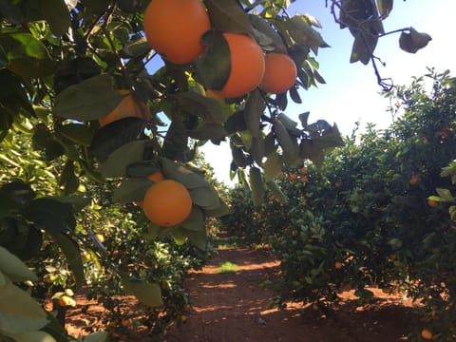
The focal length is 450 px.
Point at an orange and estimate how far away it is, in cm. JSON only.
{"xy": [242, 66], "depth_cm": 53.0}
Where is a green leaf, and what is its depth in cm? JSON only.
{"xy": [87, 99], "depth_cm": 61.3}
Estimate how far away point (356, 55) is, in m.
0.780
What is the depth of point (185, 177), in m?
0.615
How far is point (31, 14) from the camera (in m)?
0.651
